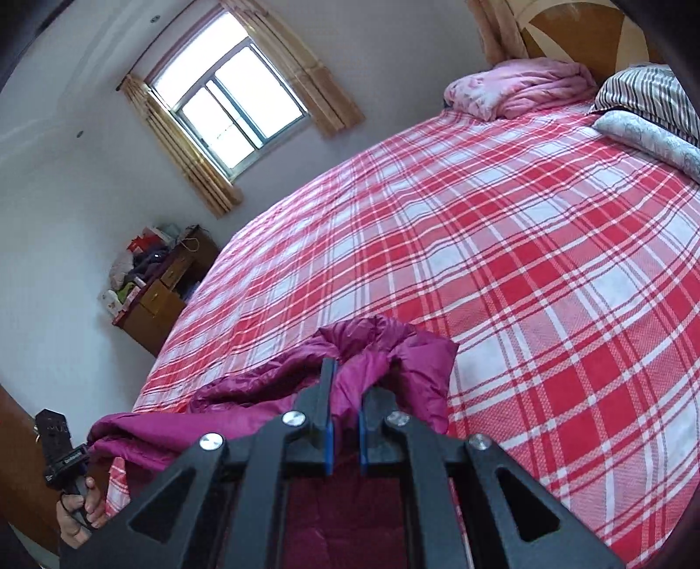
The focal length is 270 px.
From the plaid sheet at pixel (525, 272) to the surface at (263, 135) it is two hundred forty-three centimetres.
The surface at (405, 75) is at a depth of one hundred fifty-two centimetres.
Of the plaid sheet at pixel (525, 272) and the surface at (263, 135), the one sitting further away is the surface at (263, 135).
